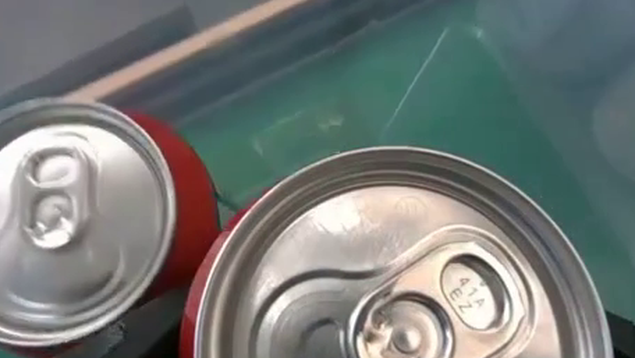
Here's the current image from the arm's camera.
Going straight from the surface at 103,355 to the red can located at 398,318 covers 4.3cm.
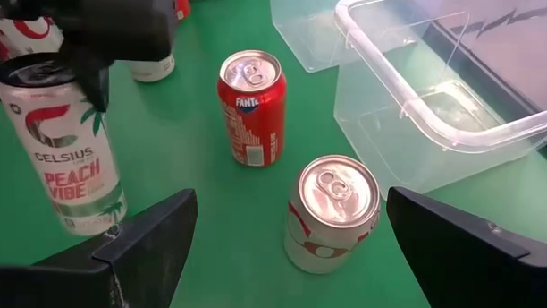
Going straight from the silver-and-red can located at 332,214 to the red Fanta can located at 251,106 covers 11.9cm.
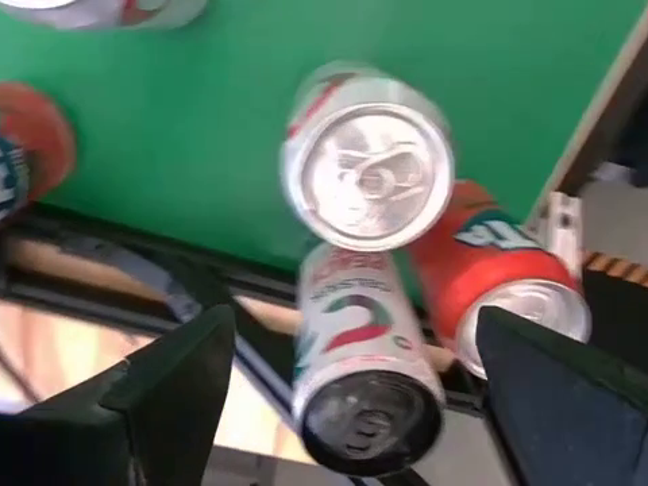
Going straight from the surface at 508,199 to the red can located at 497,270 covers 13.3cm.
